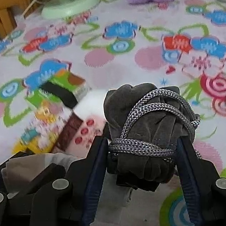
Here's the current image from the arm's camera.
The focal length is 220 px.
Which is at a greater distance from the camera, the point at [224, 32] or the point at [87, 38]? the point at [87, 38]
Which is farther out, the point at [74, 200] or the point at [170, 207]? the point at [170, 207]
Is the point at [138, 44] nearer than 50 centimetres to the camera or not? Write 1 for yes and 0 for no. 1
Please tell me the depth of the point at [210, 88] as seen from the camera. ~25.9 centimetres
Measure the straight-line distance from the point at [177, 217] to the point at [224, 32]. ~33.8 centimetres
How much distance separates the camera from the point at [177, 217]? ~16.6 centimetres
